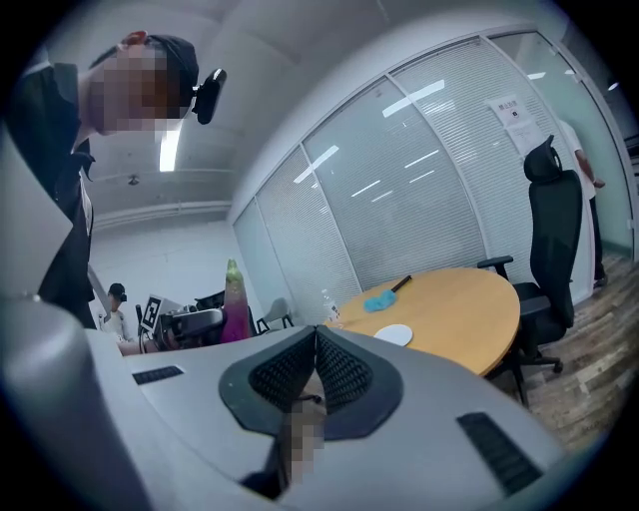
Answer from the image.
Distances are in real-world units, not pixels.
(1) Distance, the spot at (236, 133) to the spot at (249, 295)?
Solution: ~3.04 metres.
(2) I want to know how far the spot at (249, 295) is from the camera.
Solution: ~2.69 metres.
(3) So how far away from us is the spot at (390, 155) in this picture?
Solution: ~1.01 metres.
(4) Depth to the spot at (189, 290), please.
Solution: ~2.14 metres.
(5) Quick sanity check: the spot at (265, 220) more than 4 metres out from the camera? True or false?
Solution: False.
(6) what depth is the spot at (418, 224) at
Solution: ~1.02 metres.
